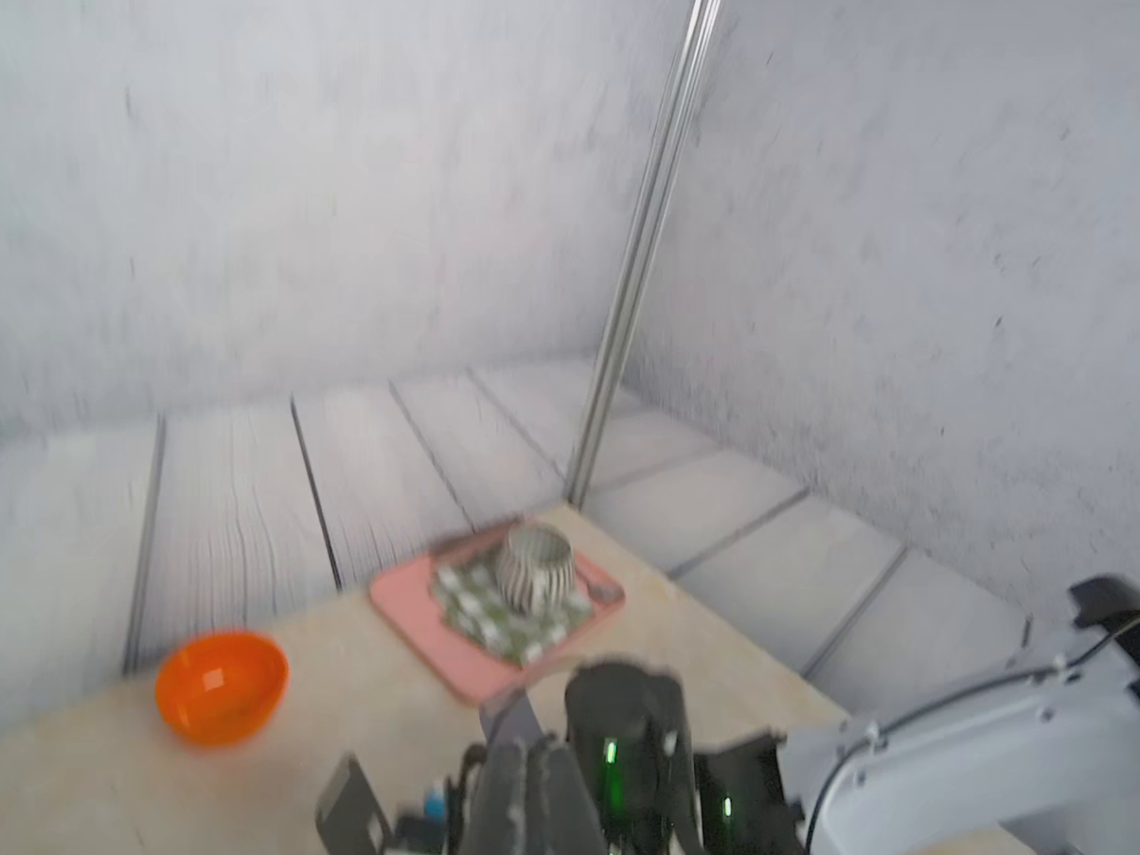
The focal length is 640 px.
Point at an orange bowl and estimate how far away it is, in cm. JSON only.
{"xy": [221, 681], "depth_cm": 59.3}
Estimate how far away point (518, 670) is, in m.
0.698
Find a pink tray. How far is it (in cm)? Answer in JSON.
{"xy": [473, 672], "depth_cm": 68.4}
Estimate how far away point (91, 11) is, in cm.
47.5
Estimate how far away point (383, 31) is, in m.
0.614
